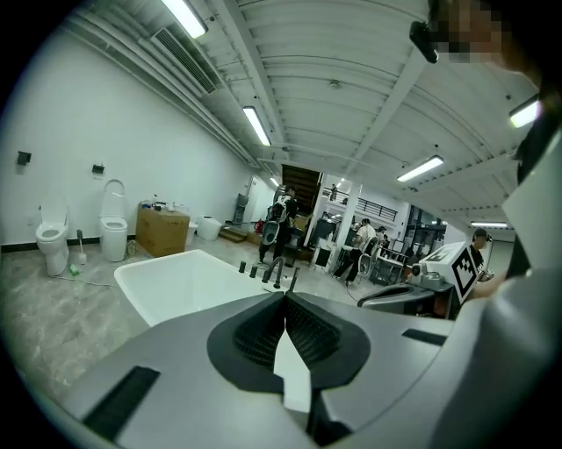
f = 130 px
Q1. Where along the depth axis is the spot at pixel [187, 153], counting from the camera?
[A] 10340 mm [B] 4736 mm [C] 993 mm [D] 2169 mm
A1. D

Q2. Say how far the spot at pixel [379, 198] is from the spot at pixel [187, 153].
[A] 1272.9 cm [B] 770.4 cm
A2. B

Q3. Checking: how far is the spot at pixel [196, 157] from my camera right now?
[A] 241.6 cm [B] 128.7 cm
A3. A

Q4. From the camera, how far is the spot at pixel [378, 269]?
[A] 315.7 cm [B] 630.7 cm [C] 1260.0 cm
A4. A

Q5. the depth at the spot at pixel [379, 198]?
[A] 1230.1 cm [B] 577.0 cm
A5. B

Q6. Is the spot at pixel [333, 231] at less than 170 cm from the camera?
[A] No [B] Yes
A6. A

